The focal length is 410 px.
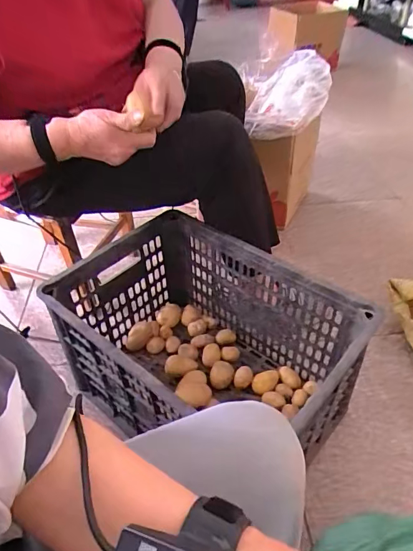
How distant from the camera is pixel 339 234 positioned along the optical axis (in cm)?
132.2

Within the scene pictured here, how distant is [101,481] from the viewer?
273 millimetres

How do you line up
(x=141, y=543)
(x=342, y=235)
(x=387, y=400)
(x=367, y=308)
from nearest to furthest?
(x=141, y=543) → (x=367, y=308) → (x=387, y=400) → (x=342, y=235)

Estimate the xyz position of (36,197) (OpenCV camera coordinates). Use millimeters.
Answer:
(-311, -143, 745)

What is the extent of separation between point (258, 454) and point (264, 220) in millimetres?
653

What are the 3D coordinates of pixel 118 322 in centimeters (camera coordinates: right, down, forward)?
(-19.2, 10.3, 89.3)

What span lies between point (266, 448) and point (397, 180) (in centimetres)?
145.6

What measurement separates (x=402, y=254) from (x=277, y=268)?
686 mm

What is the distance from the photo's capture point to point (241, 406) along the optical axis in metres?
0.371

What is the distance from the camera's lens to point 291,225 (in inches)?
52.15

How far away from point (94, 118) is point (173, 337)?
1.712 ft

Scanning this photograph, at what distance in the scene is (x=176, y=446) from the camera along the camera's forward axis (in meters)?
0.343

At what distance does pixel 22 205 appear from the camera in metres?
0.779

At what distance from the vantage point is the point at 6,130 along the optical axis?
0.585 meters

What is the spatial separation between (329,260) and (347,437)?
60.2 cm

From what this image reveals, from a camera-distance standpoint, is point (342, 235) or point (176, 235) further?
point (342, 235)

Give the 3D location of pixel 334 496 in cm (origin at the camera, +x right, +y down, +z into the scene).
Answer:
(22.7, 39.3, 72.5)

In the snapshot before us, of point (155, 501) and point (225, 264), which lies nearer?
point (155, 501)

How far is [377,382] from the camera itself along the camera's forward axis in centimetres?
88.3

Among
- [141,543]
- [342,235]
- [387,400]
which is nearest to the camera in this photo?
[141,543]

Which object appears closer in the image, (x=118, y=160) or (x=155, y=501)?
(x=155, y=501)

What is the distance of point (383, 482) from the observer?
0.735m

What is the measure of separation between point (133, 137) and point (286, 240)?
0.793 m
